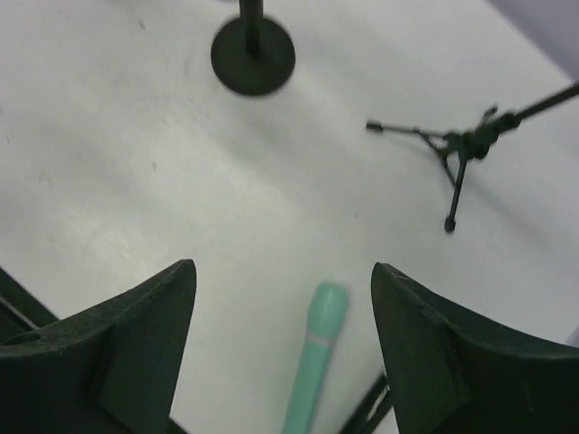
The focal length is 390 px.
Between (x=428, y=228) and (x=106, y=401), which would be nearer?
(x=106, y=401)

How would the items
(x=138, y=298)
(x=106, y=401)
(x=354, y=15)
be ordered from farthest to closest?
(x=354, y=15), (x=138, y=298), (x=106, y=401)

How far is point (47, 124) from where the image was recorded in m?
0.493

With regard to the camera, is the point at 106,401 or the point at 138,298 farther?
the point at 138,298

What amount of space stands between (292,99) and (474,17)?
0.283 m

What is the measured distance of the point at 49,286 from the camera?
0.485 metres

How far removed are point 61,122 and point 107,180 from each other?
9.4 cm

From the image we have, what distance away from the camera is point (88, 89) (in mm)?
499

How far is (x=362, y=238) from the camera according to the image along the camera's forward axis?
51.2 centimetres

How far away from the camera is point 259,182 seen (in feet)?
1.664

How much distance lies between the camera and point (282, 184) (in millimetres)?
509

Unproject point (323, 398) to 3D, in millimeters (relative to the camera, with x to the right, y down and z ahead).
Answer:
(43, 236, 498)

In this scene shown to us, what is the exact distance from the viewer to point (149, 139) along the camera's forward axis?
50.1 centimetres

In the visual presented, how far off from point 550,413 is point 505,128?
369mm

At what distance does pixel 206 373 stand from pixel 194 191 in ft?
0.762

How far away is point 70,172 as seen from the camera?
493mm

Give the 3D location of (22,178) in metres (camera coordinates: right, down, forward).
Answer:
(-0.339, -0.049, 0.488)

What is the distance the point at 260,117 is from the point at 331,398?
0.378 metres

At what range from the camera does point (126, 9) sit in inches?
19.95

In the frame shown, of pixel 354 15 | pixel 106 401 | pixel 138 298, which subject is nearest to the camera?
pixel 106 401

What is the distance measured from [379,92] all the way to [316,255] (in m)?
0.236

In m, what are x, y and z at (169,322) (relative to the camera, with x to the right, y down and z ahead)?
(-0.036, 0.031, 0.115)

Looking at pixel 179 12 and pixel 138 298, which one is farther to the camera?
pixel 179 12
